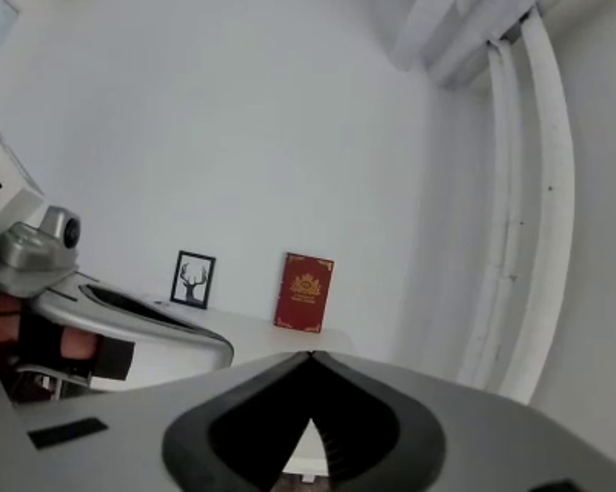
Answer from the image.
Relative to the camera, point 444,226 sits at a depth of 903 mm.
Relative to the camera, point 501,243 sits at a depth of 572 mm.
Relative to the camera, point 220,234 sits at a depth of 863 mm.
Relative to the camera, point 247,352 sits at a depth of 590 mm.
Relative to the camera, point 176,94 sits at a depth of 851 mm.
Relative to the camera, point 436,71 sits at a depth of 857 mm.
